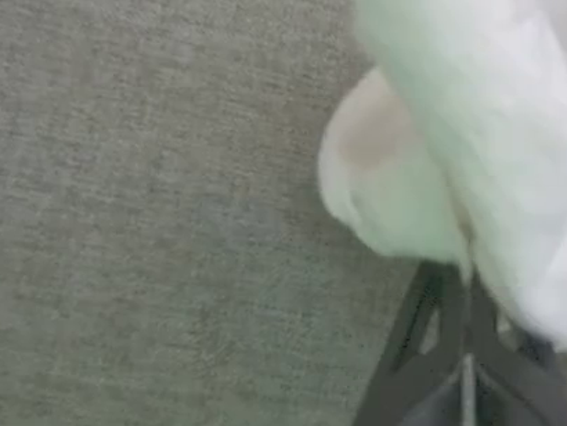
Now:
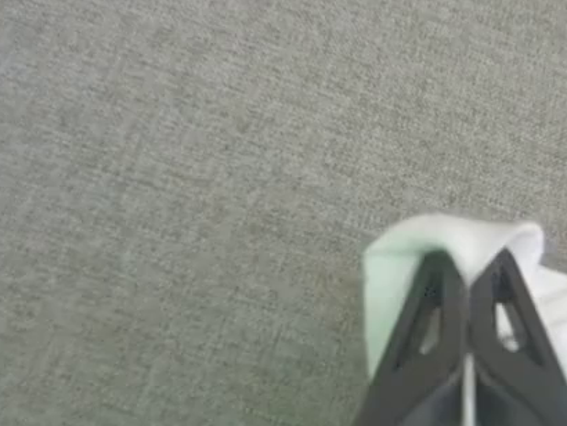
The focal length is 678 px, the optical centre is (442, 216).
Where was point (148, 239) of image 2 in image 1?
out of view
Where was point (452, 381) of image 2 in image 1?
on the gripper
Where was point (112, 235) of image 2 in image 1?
out of view
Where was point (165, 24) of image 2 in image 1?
out of view
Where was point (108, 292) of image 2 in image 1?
out of view
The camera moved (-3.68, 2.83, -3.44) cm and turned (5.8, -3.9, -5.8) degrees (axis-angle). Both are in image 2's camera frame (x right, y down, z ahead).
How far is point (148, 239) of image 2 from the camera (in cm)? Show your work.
Same point in image 1: out of view, so can't triangulate
Estimated depth ≈ 13.6 cm
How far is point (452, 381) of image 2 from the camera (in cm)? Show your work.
Same point in image 1: it moves with the camera, so can't triangulate
Estimated depth ≈ 8.0 cm
